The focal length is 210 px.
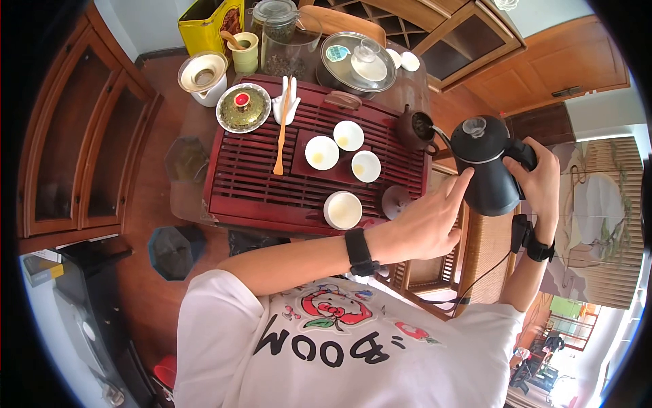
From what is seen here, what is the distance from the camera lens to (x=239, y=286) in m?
0.218

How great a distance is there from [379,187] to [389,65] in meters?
0.276

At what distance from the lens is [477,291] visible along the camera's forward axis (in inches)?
24.30

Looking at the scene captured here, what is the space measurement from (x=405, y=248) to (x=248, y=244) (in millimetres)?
373

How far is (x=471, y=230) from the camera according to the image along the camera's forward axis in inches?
24.78

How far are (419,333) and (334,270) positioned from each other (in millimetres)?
168

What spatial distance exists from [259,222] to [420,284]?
3.700ft

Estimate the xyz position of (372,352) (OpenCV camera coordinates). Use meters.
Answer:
(0.039, 0.163, 0.193)

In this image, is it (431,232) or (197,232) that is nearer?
(431,232)

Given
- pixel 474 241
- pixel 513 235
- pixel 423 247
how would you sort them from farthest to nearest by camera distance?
pixel 474 241
pixel 513 235
pixel 423 247

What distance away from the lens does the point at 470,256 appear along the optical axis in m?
0.614

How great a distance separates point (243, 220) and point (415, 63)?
0.589 m

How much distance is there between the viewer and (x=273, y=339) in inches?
6.93

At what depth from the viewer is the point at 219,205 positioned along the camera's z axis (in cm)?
30.2

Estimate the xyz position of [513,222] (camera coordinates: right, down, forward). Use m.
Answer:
(0.293, 0.025, 0.256)

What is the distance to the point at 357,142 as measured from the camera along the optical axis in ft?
1.123

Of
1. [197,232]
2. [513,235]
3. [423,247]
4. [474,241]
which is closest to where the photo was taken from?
[423,247]

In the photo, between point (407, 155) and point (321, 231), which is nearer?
point (321, 231)

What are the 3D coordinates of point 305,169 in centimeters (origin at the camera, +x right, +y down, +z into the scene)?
(-5.5, -6.4, 35.4)

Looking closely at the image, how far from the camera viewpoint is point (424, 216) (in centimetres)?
24.4

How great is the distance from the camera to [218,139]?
298 mm

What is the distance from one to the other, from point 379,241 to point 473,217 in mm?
570

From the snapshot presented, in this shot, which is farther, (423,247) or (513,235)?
(513,235)
